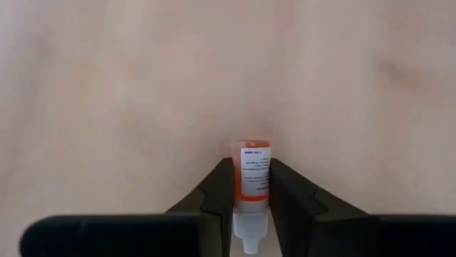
Input: The small orange food-colouring tube @ [251, 160] — how much sideways and how much up or down to line up?
Output: Translate 0.1 inches left and 0.5 inches up.
Input: To line the hand up with the white cap @ [249, 232], how far left or right, and how far up or down?
Output: Jog 0.1 inches left and 0.7 inches down.
